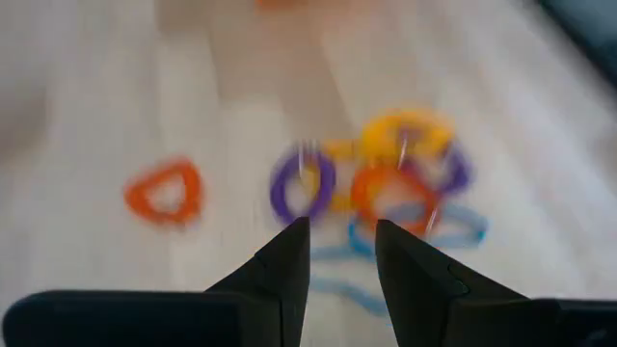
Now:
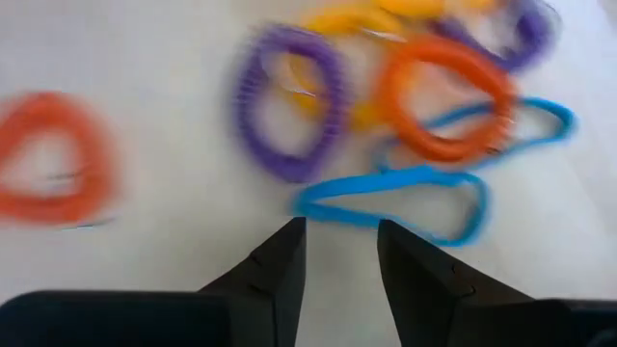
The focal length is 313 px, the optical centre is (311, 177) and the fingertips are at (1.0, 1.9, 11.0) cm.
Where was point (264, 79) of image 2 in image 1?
[292, 172]
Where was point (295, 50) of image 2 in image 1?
[313, 159]
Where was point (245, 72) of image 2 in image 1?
[283, 168]
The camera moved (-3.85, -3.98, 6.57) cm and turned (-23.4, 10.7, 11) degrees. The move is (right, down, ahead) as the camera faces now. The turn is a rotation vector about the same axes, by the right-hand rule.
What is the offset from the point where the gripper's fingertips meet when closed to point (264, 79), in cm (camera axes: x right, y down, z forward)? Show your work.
Match in image 1: (292, 172)
Lens distortion: small
Without the rotation = (292, 172) rotated by (23.4, -10.7, -11) degrees = (213, 44)
Parallax in x = 213 - 264 = -51 px
Pixels from centre = 213 - 311 = -98 px
Depth = (focal length * move right - pixels from centre * move ahead) / parallax = (313 * (-3.85) - (-98) * 6.57) / (-51) = (-1205.05 - (-643.86)) / (-51) = -561.19 / (-51) = 11.0 cm
Right of the camera = (x - centre x) * depth / focal length = (264 - 311) * 11.0 / 313 = -1.7 cm
Down from the camera = (y - centre y) * depth / focal length = (79 - 177) * 11.0 / 313 = -3.4 cm
From the fingertips = (right, down, depth) - fingertips = (-1.7, -3.4, 11.0) - (1.0, 1.9, 11.0) = (-2.7, -5.3, 0.0) cm
Between the fingers? no
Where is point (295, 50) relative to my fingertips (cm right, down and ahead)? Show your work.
Match in image 1: (313, 159)
Lens distortion: small
Without the rotation = (313, 159) rotated by (23.4, -10.7, -11) degrees = (233, 25)
Parallax in x = 233 - 295 = -62 px
Pixels from centre = 233 - 311 = -78 px
Depth = (focal length * move right - pixels from centre * move ahead) / parallax = (313 * (-3.85) - (-78) * 6.57) / (-62) = (-1205.05 - (-512.46)) / (-62) = -692.59 / (-62) = 11.2 cm
Right of the camera = (x - centre x) * depth / focal length = (295 - 311) * 11.2 / 313 = -0.6 cm
Down from the camera = (y - centre y) * depth / focal length = (50 - 177) * 11.2 / 313 = -4.5 cm
From the fingertips = (right, down, depth) - fingertips = (-0.6, -4.5, 11.2) - (1.0, 1.9, 11.0) = (-1.6, -6.4, 0.2) cm
Between the fingers? no
